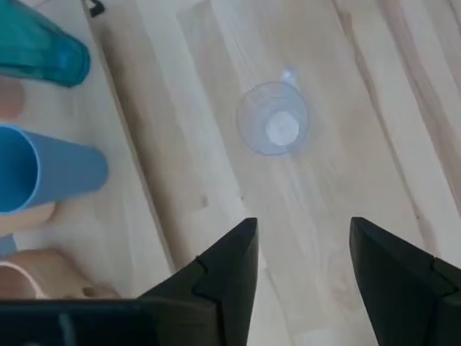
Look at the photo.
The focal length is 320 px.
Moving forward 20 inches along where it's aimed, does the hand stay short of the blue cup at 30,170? no
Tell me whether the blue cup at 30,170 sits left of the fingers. yes
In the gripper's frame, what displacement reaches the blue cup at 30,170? 10.8 inches to the left, 2.1 inches down, 8.9 inches forward
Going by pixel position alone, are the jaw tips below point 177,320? no
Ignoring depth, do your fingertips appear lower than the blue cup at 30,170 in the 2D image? yes
